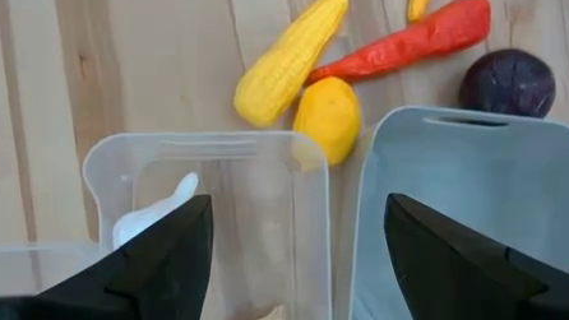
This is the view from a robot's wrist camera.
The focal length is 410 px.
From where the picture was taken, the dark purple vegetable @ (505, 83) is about 11.5 inches away.
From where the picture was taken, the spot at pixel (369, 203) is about 12.8 inches away.
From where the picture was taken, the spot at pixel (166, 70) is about 12.2 inches away.
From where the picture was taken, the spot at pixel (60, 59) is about 11.8 inches away.
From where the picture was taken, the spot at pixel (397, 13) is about 13.3 inches away.
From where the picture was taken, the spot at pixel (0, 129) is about 11.5 inches away.
